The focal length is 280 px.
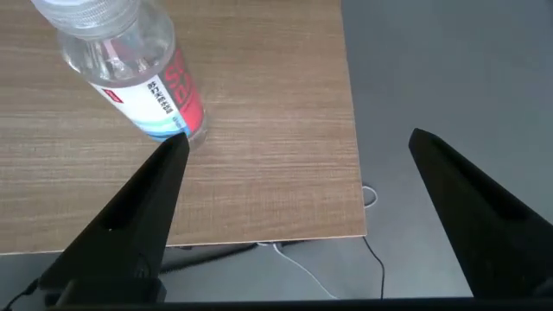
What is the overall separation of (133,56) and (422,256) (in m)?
1.099

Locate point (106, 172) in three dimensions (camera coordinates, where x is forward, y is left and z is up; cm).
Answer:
(27.8, 16.7, -1.8)

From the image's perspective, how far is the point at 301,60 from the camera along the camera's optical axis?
0.335 metres

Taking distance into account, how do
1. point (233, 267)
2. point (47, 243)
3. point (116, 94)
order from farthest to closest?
point (233, 267), point (47, 243), point (116, 94)

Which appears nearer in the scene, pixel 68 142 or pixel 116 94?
pixel 116 94

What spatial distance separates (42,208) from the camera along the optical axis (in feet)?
0.862

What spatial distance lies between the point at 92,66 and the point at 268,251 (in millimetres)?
872

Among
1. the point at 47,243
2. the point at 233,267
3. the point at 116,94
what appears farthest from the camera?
the point at 233,267

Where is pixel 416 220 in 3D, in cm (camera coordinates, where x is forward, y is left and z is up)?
(100.7, -50.3, -23.8)

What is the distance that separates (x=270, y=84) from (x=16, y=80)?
263mm

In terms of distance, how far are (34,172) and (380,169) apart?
995mm

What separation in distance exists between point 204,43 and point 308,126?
153 mm

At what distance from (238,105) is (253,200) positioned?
0.105 metres

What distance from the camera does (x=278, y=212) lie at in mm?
288

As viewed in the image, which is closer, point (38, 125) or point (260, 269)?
point (38, 125)

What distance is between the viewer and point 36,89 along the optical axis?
0.946 ft

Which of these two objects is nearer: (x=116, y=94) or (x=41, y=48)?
(x=116, y=94)

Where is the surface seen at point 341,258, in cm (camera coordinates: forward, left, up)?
(95.1, -22.3, -35.3)

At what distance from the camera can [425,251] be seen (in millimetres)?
986

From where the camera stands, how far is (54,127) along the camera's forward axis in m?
0.283

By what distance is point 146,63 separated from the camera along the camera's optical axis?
0.157 metres

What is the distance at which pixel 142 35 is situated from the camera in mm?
150

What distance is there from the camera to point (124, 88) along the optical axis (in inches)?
6.36
